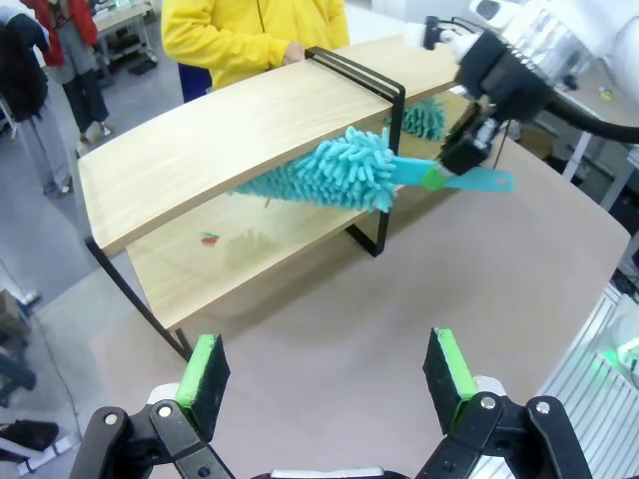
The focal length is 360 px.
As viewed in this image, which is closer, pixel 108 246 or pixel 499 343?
pixel 108 246

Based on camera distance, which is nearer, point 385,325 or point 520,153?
point 385,325

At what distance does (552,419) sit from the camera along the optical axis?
8.0 cm

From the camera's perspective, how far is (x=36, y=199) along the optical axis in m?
1.991

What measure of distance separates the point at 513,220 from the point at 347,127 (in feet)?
1.782

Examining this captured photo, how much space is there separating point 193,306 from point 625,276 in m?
2.044

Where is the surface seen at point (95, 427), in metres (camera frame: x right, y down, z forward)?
(-0.062, 0.051, 0.078)

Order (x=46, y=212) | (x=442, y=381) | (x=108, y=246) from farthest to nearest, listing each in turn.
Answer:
(x=46, y=212) → (x=108, y=246) → (x=442, y=381)

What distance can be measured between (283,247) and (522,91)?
0.387 m

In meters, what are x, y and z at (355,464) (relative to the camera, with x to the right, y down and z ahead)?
(0.056, 0.338, 0.485)

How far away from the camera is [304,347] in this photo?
1.998 ft

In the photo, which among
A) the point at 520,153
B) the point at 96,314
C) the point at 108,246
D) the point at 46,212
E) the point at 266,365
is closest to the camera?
the point at 108,246

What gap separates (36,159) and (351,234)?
7.027 feet

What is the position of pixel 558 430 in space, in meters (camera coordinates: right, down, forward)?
(0.066, 0.052, 0.075)

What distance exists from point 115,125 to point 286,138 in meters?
2.691

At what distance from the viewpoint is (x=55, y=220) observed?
6.058 feet

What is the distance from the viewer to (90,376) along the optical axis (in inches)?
49.03

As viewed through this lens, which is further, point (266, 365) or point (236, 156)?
point (266, 365)

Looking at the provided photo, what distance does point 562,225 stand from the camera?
0.751 meters

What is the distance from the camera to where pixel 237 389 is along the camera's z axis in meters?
0.564

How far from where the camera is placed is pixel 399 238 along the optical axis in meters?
0.744

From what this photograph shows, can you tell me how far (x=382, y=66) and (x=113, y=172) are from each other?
42.8 cm

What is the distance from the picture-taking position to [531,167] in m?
0.878
